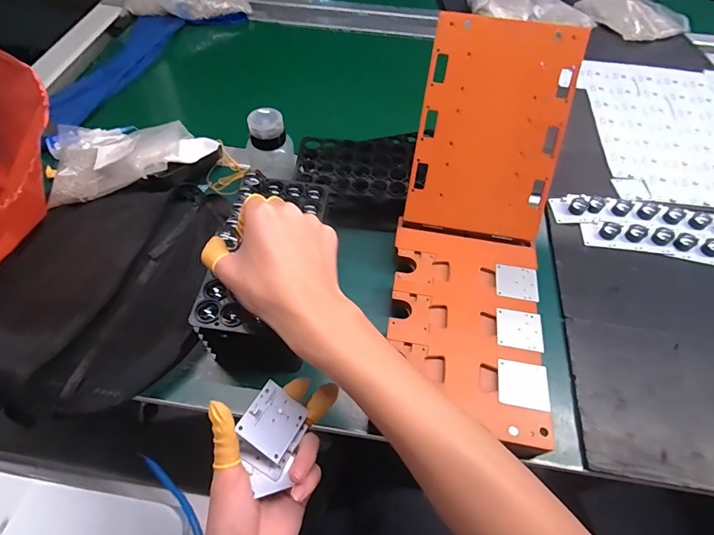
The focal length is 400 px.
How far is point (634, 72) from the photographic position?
2.460 ft

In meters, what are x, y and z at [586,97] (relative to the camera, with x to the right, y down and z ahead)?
(0.399, -0.297, 0.702)

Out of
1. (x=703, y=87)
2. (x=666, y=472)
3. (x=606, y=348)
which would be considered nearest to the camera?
(x=666, y=472)

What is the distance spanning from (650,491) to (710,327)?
23.58 inches

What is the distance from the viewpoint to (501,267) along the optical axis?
0.47 metres

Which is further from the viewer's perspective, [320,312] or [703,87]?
[703,87]

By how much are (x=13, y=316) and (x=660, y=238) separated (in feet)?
2.50

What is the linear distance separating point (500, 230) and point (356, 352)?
29.3cm

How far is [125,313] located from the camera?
0.44 metres

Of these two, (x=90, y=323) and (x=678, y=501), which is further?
(x=678, y=501)

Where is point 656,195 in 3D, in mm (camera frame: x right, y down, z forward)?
(431, -104, 586)

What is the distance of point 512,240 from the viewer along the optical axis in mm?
488

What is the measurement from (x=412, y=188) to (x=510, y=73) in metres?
0.16

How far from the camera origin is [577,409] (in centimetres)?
41.8

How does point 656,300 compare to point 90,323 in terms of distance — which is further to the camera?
point 656,300

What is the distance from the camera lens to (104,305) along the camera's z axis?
43.6cm

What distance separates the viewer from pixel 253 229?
29.9 centimetres

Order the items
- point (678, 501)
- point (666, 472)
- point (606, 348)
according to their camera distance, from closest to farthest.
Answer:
point (666, 472), point (606, 348), point (678, 501)

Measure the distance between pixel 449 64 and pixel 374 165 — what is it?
145 millimetres

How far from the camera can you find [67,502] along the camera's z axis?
387 millimetres

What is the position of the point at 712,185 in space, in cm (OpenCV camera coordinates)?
(52.2, -12.2, 59.9)

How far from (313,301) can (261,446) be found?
0.13m

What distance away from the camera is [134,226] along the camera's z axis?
482 millimetres
